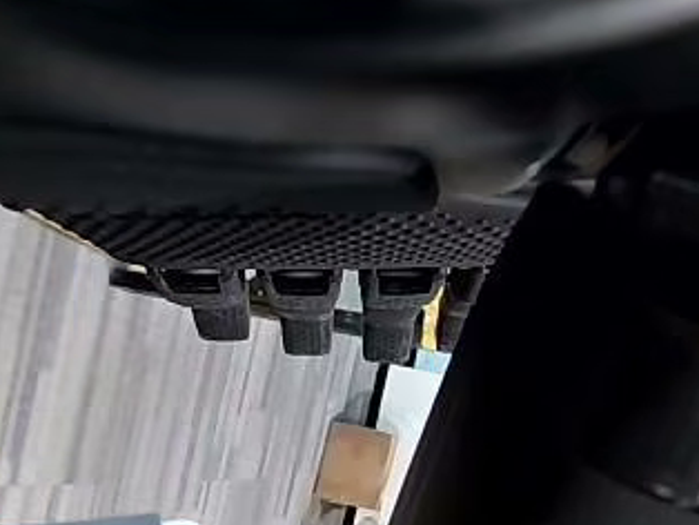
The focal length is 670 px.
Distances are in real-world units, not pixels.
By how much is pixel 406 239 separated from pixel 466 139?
3.4cm

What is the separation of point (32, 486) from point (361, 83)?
103.0cm

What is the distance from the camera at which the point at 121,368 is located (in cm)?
106.7

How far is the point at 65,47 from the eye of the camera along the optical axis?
0.175ft

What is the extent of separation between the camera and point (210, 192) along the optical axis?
0.212 feet

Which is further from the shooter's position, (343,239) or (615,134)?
(343,239)

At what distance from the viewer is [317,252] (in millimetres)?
95

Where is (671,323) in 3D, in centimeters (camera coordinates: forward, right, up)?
(4.6, 2.2, -0.4)

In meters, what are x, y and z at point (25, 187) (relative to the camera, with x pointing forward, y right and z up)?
(0.066, -0.030, 0.007)

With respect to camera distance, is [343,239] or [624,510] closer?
[624,510]

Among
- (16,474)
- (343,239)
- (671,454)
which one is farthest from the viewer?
(16,474)

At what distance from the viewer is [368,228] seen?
8.7 cm

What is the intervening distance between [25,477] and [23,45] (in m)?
1.007

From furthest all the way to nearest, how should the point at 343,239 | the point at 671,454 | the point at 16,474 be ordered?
the point at 16,474 → the point at 343,239 → the point at 671,454

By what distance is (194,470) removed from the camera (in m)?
1.319

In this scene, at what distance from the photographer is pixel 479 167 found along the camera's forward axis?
0.060m

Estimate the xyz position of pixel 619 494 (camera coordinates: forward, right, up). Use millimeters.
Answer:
(47, 20, -17)

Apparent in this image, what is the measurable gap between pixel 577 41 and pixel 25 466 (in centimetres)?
102.0

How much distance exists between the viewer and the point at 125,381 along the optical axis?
3.553 feet

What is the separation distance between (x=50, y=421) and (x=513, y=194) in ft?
3.309

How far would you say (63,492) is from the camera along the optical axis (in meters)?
0.979

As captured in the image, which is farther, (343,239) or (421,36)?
(343,239)
